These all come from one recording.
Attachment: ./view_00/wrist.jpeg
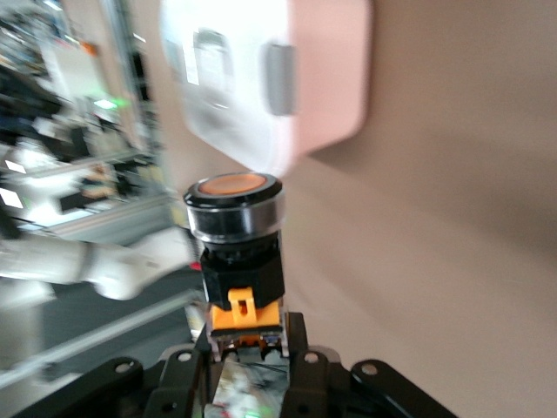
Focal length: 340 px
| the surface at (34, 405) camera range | 97 millimeters |
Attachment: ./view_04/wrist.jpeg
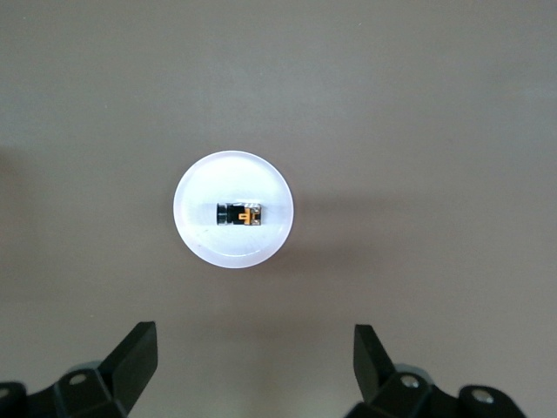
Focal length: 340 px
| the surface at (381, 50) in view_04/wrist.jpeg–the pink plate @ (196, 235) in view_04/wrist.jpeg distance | 400 millimeters |
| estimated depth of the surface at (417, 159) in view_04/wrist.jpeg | 523 millimeters |
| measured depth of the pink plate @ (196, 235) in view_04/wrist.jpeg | 541 millimeters |
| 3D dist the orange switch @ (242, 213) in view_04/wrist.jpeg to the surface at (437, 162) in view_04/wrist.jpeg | 313 millimeters |
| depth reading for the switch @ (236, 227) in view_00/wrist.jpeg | 110 millimeters |
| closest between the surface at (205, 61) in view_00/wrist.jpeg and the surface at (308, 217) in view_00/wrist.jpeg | the surface at (205, 61) in view_00/wrist.jpeg |
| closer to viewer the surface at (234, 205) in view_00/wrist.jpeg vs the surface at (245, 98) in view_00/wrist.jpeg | the surface at (234, 205) in view_00/wrist.jpeg |
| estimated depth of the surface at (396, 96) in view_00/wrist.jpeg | 396 millimeters |
